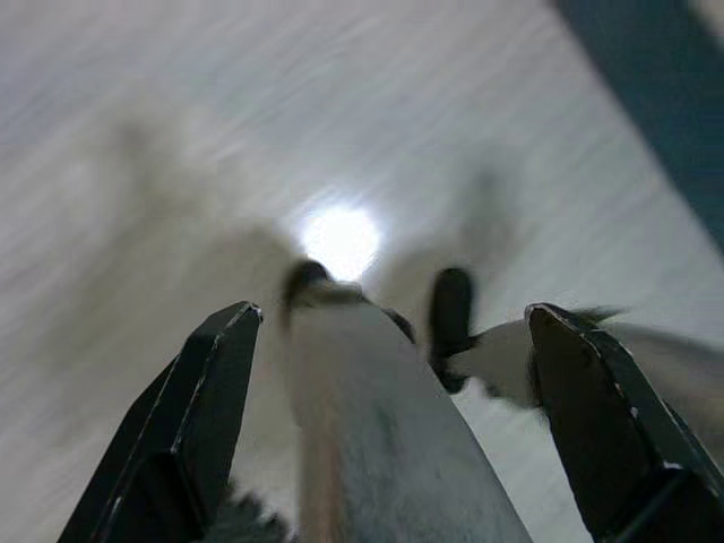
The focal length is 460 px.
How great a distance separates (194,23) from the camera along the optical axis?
572mm

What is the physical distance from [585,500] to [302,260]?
55.0 cm

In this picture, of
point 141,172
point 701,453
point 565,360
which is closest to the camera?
point 701,453

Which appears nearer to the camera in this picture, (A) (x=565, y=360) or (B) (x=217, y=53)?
(A) (x=565, y=360)

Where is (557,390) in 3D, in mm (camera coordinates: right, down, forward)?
(42, 27, 101)

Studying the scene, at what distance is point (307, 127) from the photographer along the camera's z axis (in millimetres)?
605

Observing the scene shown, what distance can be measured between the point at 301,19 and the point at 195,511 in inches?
24.89

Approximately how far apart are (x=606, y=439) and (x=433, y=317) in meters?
0.578

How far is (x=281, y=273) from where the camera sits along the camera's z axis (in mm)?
614

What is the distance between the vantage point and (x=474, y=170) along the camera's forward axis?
0.652 metres

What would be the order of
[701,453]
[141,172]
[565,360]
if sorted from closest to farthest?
1. [701,453]
2. [565,360]
3. [141,172]

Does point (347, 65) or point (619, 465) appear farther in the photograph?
point (347, 65)

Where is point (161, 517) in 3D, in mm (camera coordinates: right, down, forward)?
(-31, 38, 70)

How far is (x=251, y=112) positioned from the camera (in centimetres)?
59.2

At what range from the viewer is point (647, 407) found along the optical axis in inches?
2.95

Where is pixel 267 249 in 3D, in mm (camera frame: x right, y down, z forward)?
(-129, -26, 606)

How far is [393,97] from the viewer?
2.033 feet

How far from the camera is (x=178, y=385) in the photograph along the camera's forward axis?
0.077 metres

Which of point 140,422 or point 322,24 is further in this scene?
point 322,24

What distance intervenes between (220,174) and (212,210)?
4.8cm

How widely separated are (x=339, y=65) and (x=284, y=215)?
21.1 cm

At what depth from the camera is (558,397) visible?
0.100 m

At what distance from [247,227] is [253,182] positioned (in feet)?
0.195
